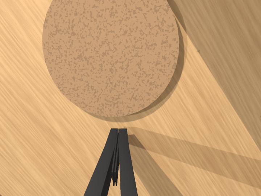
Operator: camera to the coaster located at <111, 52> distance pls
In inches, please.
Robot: 3.6 inches.
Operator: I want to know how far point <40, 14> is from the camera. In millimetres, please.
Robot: 96 millimetres.
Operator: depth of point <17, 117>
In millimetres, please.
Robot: 121 millimetres.
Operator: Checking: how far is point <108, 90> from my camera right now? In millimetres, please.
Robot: 99 millimetres.
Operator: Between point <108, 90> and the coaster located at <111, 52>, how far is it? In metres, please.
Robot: 0.027 metres.
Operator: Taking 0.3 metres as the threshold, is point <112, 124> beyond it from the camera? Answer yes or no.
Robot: No.
